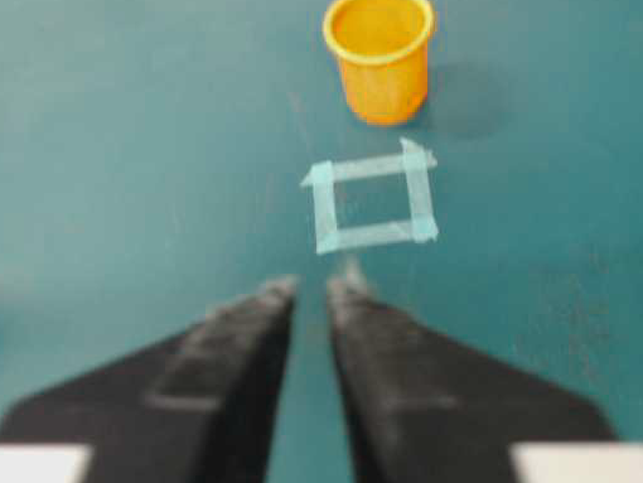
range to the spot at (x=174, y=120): 393 mm
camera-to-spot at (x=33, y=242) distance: 372 mm
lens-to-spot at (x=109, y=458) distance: 79 mm
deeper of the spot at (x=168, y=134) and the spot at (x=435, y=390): the spot at (x=168, y=134)
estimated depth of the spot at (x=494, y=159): 353 mm
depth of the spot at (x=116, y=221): 370 mm
